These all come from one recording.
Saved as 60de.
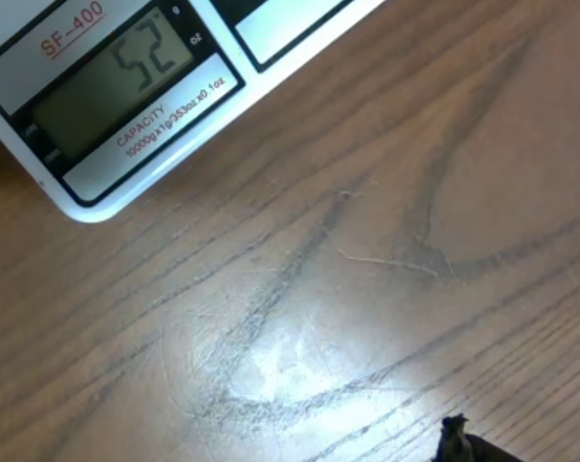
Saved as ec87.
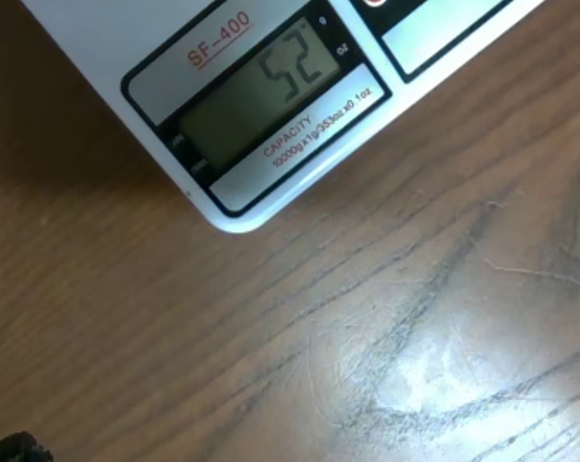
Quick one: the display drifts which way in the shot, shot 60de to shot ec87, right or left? right
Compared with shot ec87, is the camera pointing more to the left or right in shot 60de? right
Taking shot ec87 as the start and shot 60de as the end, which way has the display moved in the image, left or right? left
